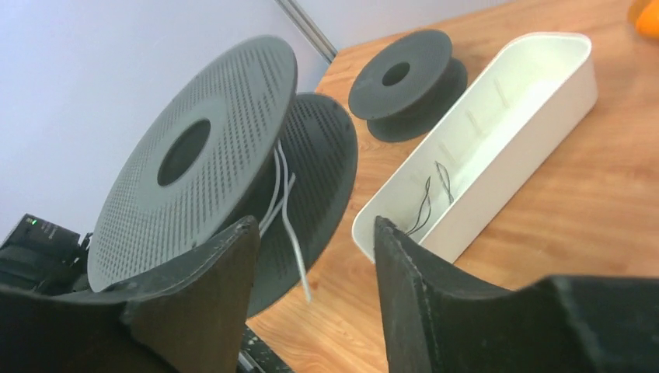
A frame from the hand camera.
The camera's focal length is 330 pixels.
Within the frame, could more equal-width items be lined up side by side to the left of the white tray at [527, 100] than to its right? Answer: Yes.
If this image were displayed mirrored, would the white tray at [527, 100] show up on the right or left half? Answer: Left.
